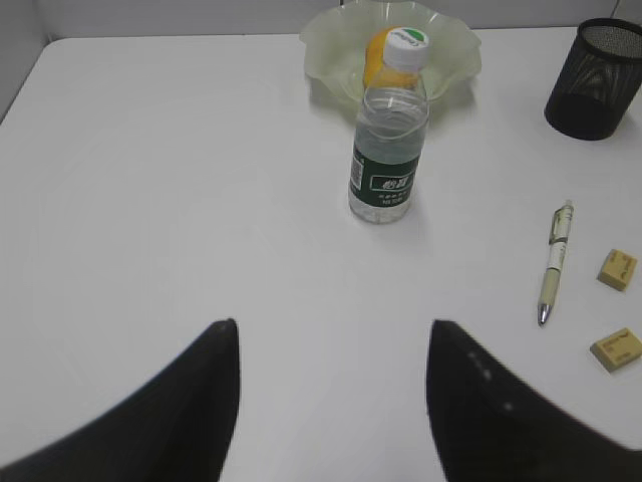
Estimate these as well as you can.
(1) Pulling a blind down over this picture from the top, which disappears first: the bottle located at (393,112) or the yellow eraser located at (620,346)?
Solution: the bottle
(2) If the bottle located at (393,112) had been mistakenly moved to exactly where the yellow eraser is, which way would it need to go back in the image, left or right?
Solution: left
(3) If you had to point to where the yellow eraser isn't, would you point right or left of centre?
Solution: left
